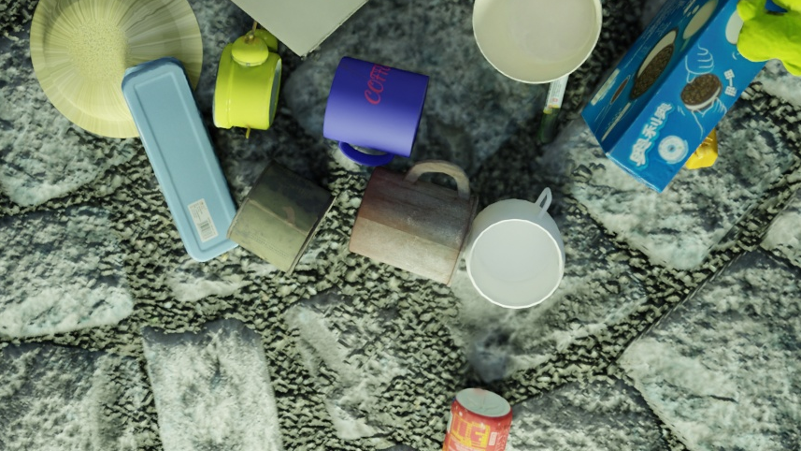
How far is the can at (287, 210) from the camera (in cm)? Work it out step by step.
Opposite edges: (302, 176), (257, 256)
Actual size ≈ 9.0 cm
Size in pixels = √((302 − 257)² + (256 − 176)²) = 92 px
Focal length ≈ 860 px
Depth = focal length × actual size / size in pixels = 860 × 9.0 / 92 = 84.1 cm
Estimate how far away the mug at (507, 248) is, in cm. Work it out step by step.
Opposite edges: (513, 199), (513, 309)
Actual size ≈ 10.6 cm
Size in pixels = 309 − 199 = 110 px
Depth = focal length × actual size / size in pixels = 860 × 10.6 / 110 = 82.9 cm
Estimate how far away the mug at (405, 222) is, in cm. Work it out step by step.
Opposite edges: (435, 160), (398, 268)
Actual size ≈ 10.8 cm
Size in pixels = √((435 − 398)² + (268 − 160)²) = 114 px
Depth = focal length × actual size / size in pixels = 860 × 10.8 / 114 = 81.5 cm
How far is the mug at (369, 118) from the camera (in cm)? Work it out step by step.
Opposite edges: (384, 65), (361, 164)
Actual size ≈ 9.7 cm
Size in pixels = √((384 − 361)² + (164 − 65)²) = 102 px
Depth = focal length × actual size / size in pixels = 860 × 9.7 / 102 = 81.8 cm
